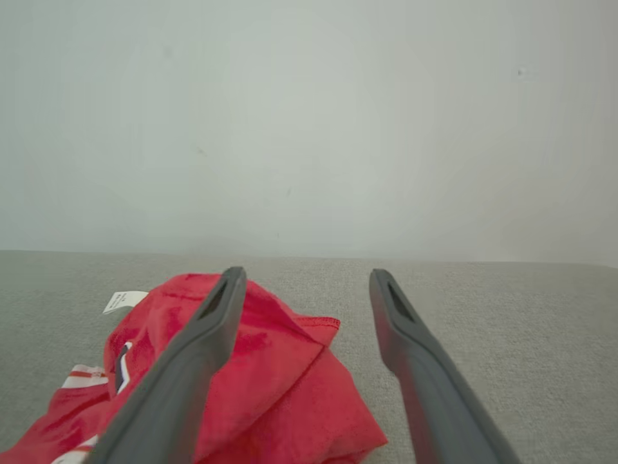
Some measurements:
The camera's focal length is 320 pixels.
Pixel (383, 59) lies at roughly 49 centimetres from the camera.
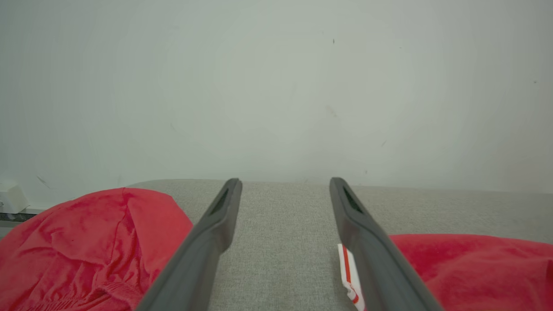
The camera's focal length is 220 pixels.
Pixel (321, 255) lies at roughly 23 centimetres from the camera.
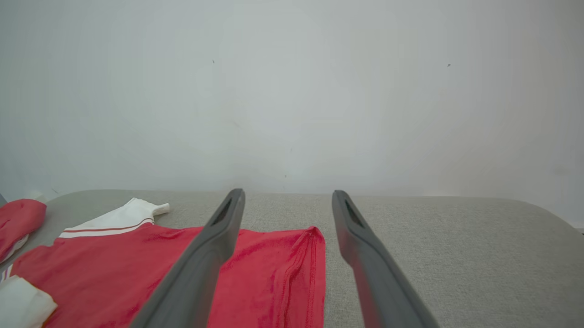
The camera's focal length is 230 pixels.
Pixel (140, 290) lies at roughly 24 centimetres from the camera.
